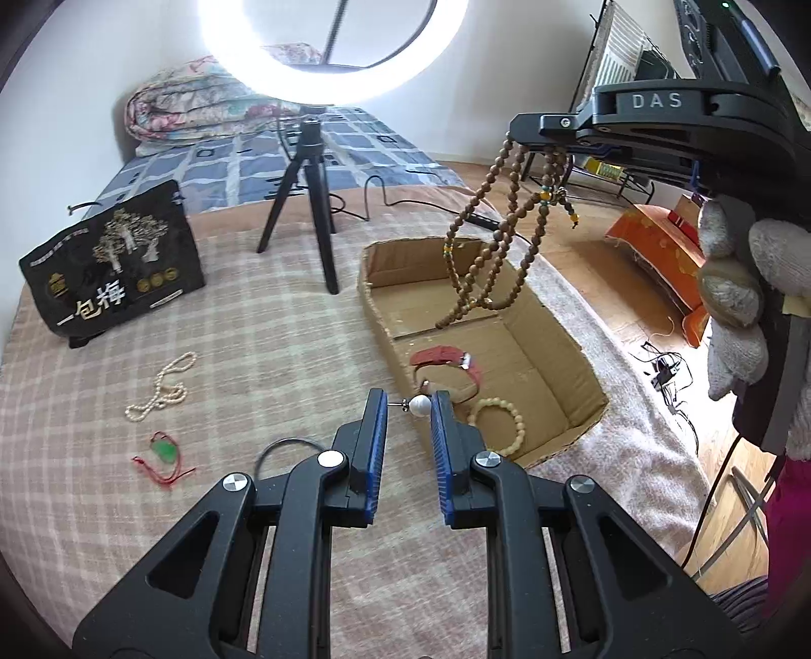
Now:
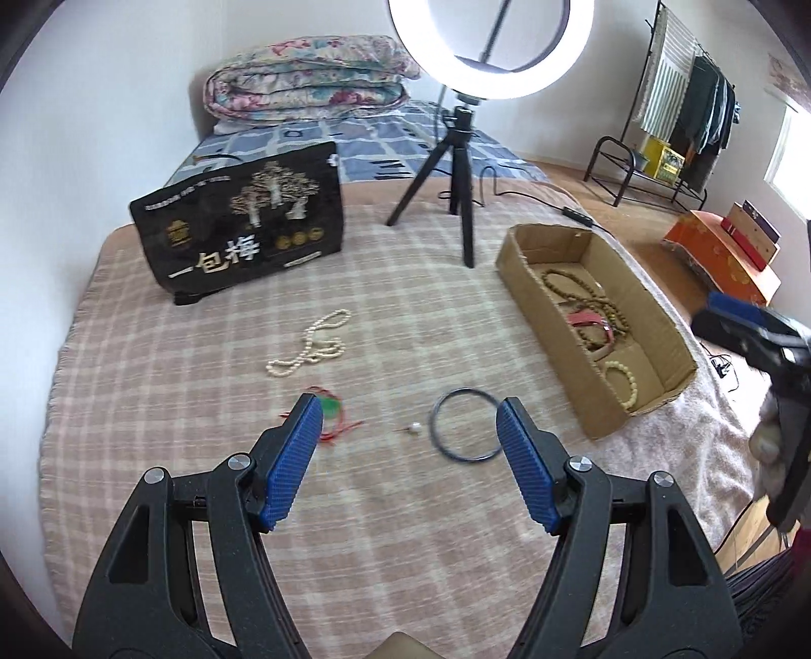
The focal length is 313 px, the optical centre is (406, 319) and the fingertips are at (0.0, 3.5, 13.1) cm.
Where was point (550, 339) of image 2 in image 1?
[398, 379]
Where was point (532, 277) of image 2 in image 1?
[372, 308]
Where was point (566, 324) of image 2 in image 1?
[402, 365]
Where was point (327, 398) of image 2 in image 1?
[169, 444]
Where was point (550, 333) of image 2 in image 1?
[396, 373]
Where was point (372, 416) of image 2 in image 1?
[204, 463]
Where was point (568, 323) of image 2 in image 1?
[406, 364]
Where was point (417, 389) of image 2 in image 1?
[247, 437]
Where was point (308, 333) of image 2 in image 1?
[158, 377]
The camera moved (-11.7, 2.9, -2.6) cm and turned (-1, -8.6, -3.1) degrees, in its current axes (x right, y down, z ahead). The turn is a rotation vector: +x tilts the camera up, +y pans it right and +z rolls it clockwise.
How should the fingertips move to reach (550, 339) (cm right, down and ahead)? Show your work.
In image 1: (398, 379)
Lens distortion: too large to triangulate
Estimated depth ≈ 30.1 cm
Right of the camera ≈ 14.9 cm
Down from the camera ≈ 2.1 cm
From the fingertips = (right, down, depth) - fingertips = (14.9, 2.1, 30.1) - (0.0, 3.5, 13.1) = (14.9, -1.4, 17.0) cm
Would the fingertips close on that exact spot? no
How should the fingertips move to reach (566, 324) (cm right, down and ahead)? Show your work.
In image 1: (402, 365)
Lens distortion: too large to triangulate
Estimated depth ≈ 26.4 cm
Right of the camera ≈ 14.9 cm
Down from the camera ≈ 0.5 cm
From the fingertips = (right, down, depth) - fingertips = (14.9, 0.5, 26.4) - (0.0, 3.5, 13.1) = (14.9, -3.0, 13.3) cm
Would the fingertips close on that exact spot? no
